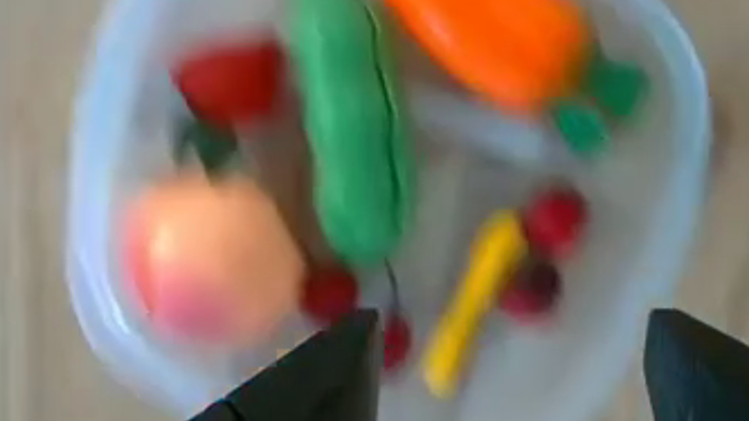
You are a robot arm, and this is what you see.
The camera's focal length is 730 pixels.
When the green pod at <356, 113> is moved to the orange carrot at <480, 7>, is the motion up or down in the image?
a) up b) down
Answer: a)
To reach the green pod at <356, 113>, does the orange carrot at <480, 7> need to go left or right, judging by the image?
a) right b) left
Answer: b)
